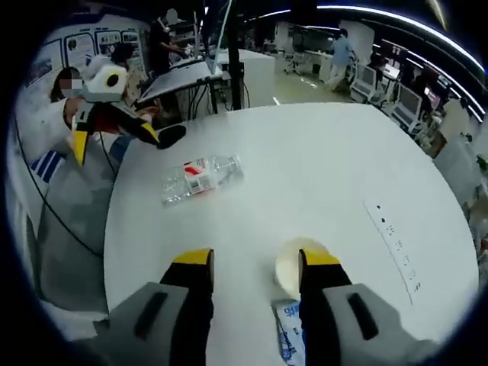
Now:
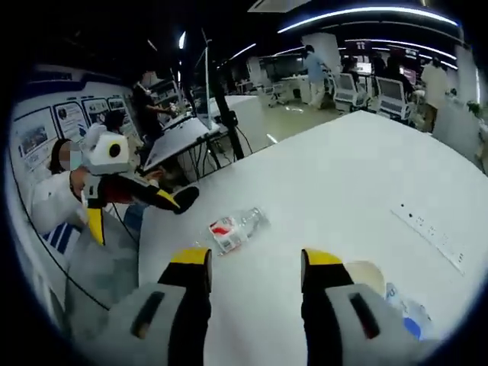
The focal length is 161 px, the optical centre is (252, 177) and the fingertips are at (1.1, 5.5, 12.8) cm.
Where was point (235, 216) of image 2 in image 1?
[210, 159]
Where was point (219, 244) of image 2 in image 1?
[188, 184]
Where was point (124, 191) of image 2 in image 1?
[112, 121]
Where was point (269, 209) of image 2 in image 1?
[247, 163]
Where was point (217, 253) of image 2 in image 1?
[184, 193]
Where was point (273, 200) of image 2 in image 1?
[253, 156]
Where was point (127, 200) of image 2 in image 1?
[114, 130]
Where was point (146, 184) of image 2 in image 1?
[134, 115]
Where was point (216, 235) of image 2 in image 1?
[187, 174]
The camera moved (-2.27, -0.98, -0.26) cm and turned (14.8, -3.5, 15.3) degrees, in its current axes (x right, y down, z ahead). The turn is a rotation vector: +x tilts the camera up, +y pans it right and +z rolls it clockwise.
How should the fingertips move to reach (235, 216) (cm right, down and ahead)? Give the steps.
Match in image 1: (210, 159)
Lens distortion: small
Corrected for the turn = (210, 159) rotated by (-14.8, 3.5, -15.3) degrees = (222, 211)
Disparity in x = 222 − 235 = -13 px
Pixels from centre = 222 − 252 = -30 px
Depth = (focal length × move right − pixels from centre × move ahead) / disparity = (161 × (-2.27) − (-30) × (-0.26)) / (-13) = (-365.47 − 7.8) / (-13) = -373.27 / (-13) = 28.7 cm
Right of the camera ≈ -3.1 cm
Down from the camera ≈ 7.1 cm
From the fingertips = (right, down, depth) − fingertips = (-3.1, 7.1, 28.7) − (1.1, 5.5, 12.8) = (-4.2, 1.6, 15.9) cm
Would the fingertips close on that exact spot? no
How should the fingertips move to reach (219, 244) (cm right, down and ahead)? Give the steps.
Match in image 1: (188, 184)
Lens distortion: too large to triangulate
Depth ≈ 25.9 cm
Right of the camera ≈ -5.7 cm
Down from the camera ≈ 11.7 cm
From the fingertips = (right, down, depth) − fingertips = (-5.7, 11.7, 25.9) − (1.1, 5.5, 12.8) = (-6.8, 6.2, 13.1) cm
Would the fingertips close on that exact spot? no
